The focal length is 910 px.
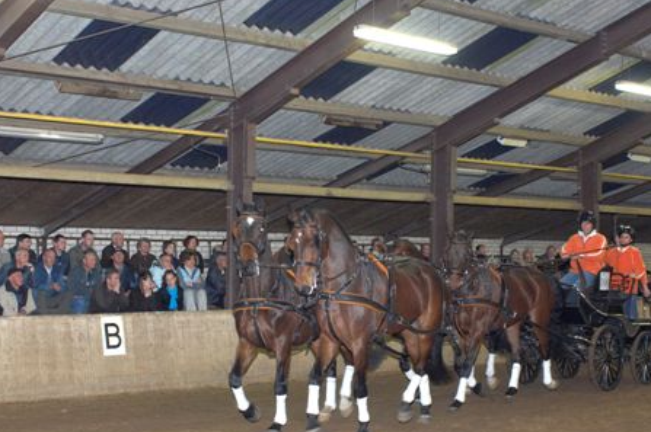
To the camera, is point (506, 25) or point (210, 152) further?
point (210, 152)

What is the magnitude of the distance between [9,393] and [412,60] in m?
9.37

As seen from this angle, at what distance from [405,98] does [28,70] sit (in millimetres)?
7739

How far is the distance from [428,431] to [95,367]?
4834 millimetres

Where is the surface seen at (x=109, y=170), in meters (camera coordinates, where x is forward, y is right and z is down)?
(18.78, -4.45, -0.93)

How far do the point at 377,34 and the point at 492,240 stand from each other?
1620 centimetres

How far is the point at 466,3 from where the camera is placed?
15290 millimetres

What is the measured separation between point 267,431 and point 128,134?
9.55 meters

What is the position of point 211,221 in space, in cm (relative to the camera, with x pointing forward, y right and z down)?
(2193, -273, 14)

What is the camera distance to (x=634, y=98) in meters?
21.2

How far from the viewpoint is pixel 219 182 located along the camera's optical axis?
630 inches

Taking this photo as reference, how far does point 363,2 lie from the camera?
48.9 ft

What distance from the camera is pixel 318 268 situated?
344 inches

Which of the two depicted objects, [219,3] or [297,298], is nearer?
[297,298]

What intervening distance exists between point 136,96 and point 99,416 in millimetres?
6629

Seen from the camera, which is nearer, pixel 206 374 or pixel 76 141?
pixel 206 374

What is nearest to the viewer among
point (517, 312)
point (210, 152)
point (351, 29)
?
point (517, 312)

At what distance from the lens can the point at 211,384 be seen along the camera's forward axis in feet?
43.3

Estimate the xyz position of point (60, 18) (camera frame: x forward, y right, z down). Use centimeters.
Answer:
(1308, -379, -283)

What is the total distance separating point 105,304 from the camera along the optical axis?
1328 cm

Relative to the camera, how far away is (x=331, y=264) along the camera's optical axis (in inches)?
354

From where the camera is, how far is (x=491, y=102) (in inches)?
741

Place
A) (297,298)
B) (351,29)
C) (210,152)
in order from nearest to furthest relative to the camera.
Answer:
(297,298) → (351,29) → (210,152)
